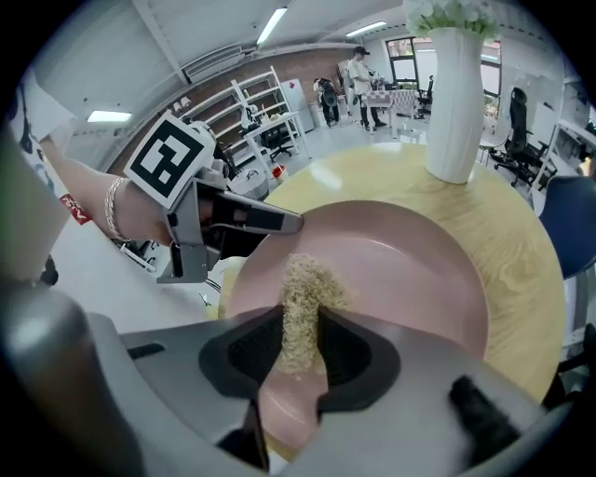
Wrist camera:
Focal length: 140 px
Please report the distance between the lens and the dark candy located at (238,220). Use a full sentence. I'd need a view that shows the dark candy, and this one doesn't.
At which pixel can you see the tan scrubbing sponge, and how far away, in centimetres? (302,293), 10.9 centimeters
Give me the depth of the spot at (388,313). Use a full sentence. The estimated depth of the spot at (388,313) from the camera is 11.3 centimeters.
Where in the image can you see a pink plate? (400,270)
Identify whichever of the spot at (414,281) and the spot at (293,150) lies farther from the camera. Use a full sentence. Given the spot at (414,281) and the spot at (293,150), the farther one from the lens is the spot at (293,150).
